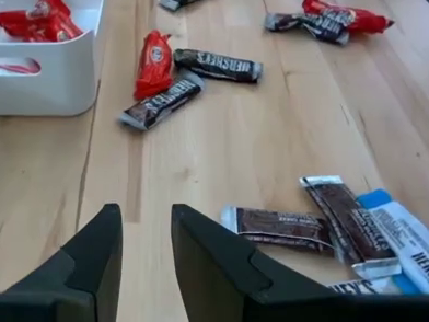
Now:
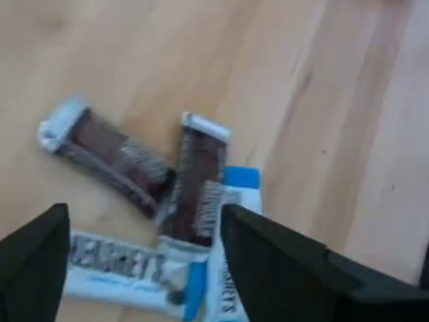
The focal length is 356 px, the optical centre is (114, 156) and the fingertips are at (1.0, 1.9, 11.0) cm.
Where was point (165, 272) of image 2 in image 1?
[378, 290]
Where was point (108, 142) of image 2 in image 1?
[267, 220]
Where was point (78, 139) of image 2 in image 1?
[246, 228]
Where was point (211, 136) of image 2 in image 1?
[329, 184]
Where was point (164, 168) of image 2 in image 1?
[314, 219]
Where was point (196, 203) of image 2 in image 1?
[358, 228]
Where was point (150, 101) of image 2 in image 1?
[271, 185]
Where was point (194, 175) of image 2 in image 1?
[340, 212]
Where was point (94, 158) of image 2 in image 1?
[267, 233]
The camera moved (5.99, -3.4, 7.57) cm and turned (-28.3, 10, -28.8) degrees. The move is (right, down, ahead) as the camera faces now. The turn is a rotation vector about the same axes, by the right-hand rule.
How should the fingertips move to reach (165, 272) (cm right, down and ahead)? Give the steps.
In image 1: (378, 290)
Lens distortion: small
With the camera's turn undone = (378, 290) rotated by (28.3, -10, 28.8) degrees = (233, 186)
Parallax in y = 186 - 272 = -86 px
Pixels from centre = 186 - 156 = 30 px
Depth = (focal length * move down - pixels from centre * move ahead) / parallax = (356 * (-3.4) - 30 * 7.57) / (-86) = (-1210.4 - 227.1) / (-86) = -1437.5 / (-86) = 16.7 cm
Right of the camera = (x - centre x) * depth / focal length = (165 - 114) * 16.7 / 356 = 2.4 cm
Down from the camera = (y - centre y) * depth / focal length = (272 - 156) * 16.7 / 356 = 5.4 cm
From the fingertips = (right, down, depth) - fingertips = (2.4, 5.4, 16.7) - (1.0, 1.9, 11.0) = (1.4, 3.5, 5.7) cm
Is that point where the fingertips would close? no
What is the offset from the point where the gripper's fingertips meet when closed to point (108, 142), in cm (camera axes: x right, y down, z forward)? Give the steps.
In image 1: (267, 220)
Lens distortion: small
With the camera's turn undone = (267, 220) rotated by (28.3, -10, 28.8) degrees = (195, 97)
Parallax in x = 195 - 108 = 87 px
Pixels from centre = 195 - 114 = 81 px
Depth = (focal length * move right - pixels from centre * move ahead) / parallax = (356 * 5.99 - 81 * 7.57) / 87 = (2132.44 - 613.17) / 87 = 1519.27 / 87 = 17.5 cm
Right of the camera = (x - centre x) * depth / focal length = (108 - 114) * 17.5 / 356 = -0.3 cm
Down from the camera = (y - centre y) * depth / focal length = (142 - 156) * 17.5 / 356 = -0.7 cm
From the fingertips = (right, down, depth) - fingertips = (-0.3, -0.7, 17.5) - (1.0, 1.9, 11.0) = (-1.3, -2.6, 6.5) cm
Is that point where the fingertips would close? no
